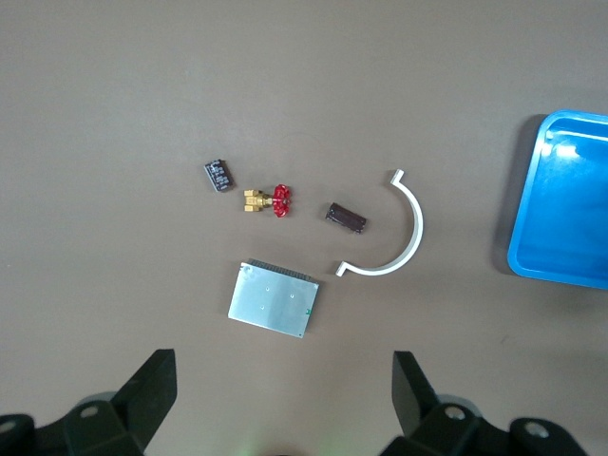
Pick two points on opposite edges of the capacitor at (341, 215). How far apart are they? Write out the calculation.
Actual size ≈ 6.6 cm
Opposite edges: (328, 209), (364, 227)
Size in the image = √((364 - 328)² + (227 - 209)²) = 40 px
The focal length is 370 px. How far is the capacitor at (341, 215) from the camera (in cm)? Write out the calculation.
Distance = focal length · actual size / size in the image = 370 · 6.6 / 40 = 61.0 cm
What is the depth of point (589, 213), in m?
0.602
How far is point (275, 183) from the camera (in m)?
0.610
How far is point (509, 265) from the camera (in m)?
0.592
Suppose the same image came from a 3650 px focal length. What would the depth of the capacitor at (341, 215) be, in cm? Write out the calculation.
Distance = focal length · actual size / size in the image = 3650 · 6.6 / 40 = 602.2 cm
